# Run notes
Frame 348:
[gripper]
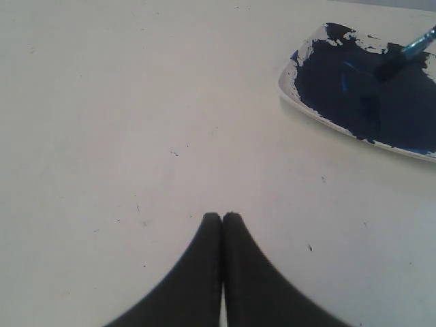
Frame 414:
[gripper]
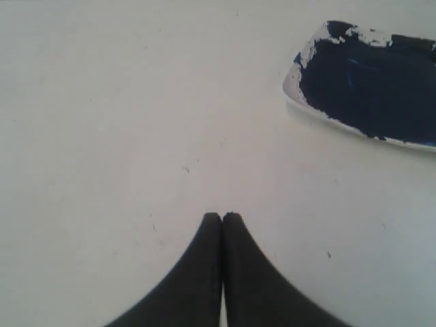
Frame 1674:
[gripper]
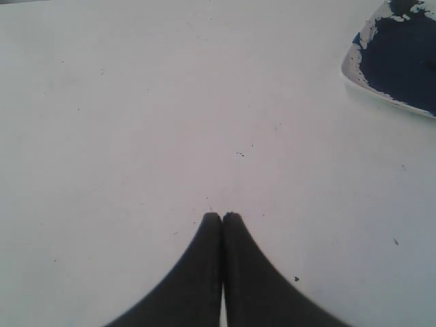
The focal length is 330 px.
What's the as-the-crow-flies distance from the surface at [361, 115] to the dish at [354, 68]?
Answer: ~6.7 centimeters
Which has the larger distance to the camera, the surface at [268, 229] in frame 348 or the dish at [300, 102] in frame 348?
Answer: The dish at [300, 102] in frame 348 is deeper.
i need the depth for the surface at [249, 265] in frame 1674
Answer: Roughly 8.2 centimeters from the viewpoint.
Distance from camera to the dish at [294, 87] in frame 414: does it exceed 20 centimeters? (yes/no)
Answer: Yes.
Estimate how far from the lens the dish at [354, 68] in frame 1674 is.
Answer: 37.9 centimeters, roughly.
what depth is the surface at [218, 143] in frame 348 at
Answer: Around 33.7 centimeters.
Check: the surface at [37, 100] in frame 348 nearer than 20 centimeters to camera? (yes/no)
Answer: No.
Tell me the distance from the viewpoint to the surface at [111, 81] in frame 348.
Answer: Looks like 39.4 centimeters.
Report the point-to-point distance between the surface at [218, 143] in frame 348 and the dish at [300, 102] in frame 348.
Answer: Around 10.9 centimeters.
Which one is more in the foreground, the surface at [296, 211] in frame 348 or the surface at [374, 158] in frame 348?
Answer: The surface at [296, 211] in frame 348 is in front.
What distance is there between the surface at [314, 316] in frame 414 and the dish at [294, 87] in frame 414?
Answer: It's about 36.1 centimeters.
